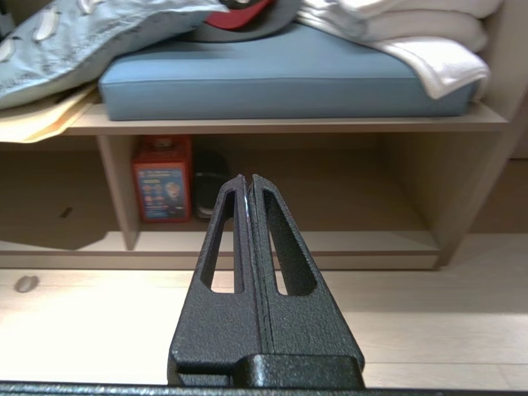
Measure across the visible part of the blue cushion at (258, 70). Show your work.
True size ≈ 57.2 cm
Endpoints: (105, 73), (411, 69)
Apparent size = √((411 − 105)² + (73 − 69)²) = 306 px
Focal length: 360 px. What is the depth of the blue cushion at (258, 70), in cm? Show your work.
Depth = focal length × true size / apparent size = 360 × 57.2 / 306 = 67.3 cm
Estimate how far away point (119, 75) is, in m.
0.68
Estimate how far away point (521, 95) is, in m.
0.65
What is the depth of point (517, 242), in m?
1.00
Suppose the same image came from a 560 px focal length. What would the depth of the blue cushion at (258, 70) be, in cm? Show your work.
Depth = focal length × true size / apparent size = 560 × 57.2 / 306 = 104.7 cm
